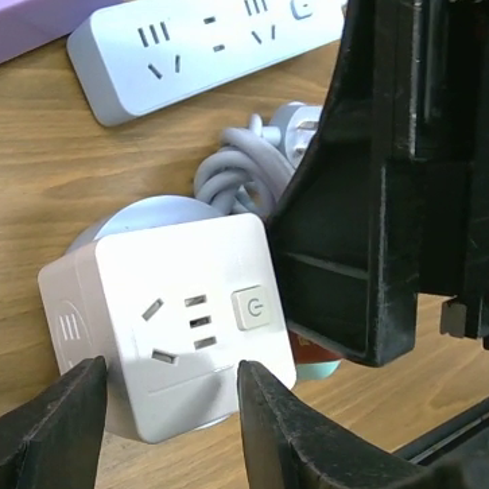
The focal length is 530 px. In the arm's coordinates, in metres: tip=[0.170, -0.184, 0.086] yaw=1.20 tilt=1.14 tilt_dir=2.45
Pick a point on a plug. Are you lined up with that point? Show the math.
Plug: pixel (177, 301)
Spot straight below the gripper: (172, 369)
Gap right in the picture ≈ -0.002 m
Gap up in the picture ≈ 0.019 m
Picture right, in the arm's axes = (cos(yaw), sin(yaw)) = (cos(1.20), sin(1.20)) = (0.362, 0.932)
Picture up, in the arm's axes = (-sin(yaw), cos(yaw)) = (-0.932, 0.362)
Move = gap right · picture right + gap up · picture up = -0.002 · (0.362, 0.932) + 0.019 · (-0.932, 0.362) = (-0.018, 0.005) m
New position = tip + move = (0.170, -0.184) + (-0.018, 0.005) = (0.152, -0.179) m
Distance to move = √((-0.018)² + 0.005²) = 0.019 m
Lined up (within 0.02 m)? 0.019 < 0.02, so yes
